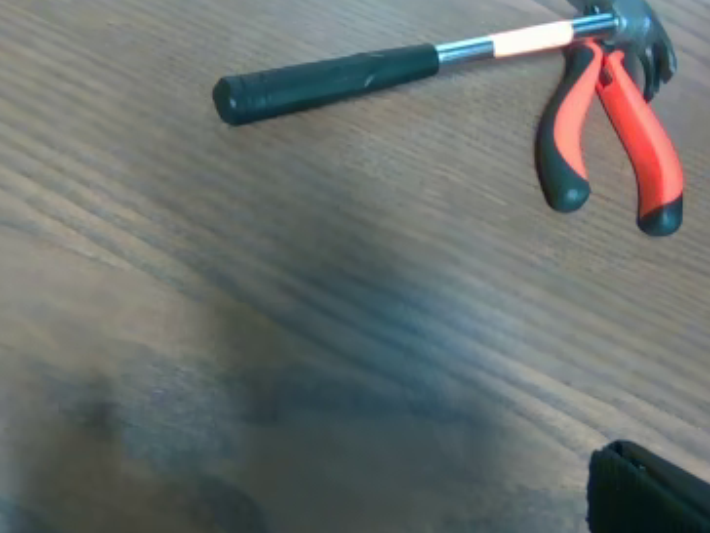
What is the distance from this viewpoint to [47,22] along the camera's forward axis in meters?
0.212

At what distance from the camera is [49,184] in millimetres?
187

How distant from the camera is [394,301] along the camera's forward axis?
0.203 meters

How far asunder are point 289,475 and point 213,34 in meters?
0.158

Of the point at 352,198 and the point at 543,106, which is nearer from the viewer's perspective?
the point at 352,198

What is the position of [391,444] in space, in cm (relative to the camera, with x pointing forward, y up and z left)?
(18.3, -5.0, -0.9)

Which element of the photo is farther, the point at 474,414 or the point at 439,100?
the point at 439,100

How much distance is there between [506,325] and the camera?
0.210 metres

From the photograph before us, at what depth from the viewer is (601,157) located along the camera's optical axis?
0.253 metres

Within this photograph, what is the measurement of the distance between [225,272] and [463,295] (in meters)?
0.077

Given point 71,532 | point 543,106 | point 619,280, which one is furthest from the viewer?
point 543,106

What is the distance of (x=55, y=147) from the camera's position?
193 millimetres

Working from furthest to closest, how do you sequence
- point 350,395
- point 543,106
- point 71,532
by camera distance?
point 543,106 > point 350,395 > point 71,532

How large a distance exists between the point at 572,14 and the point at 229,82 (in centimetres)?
16.5

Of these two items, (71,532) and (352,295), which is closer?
(71,532)

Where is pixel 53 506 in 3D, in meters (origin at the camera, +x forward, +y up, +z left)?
(0.153, -0.061, 0.076)

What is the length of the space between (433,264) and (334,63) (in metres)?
0.079

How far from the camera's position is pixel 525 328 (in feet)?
0.693

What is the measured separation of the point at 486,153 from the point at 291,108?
0.244ft

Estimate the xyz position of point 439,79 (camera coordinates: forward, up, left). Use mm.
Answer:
(248, 72, -32)

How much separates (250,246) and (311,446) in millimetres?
63

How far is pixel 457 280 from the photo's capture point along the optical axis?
0.212m

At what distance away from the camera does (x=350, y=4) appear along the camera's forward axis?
25.3 cm
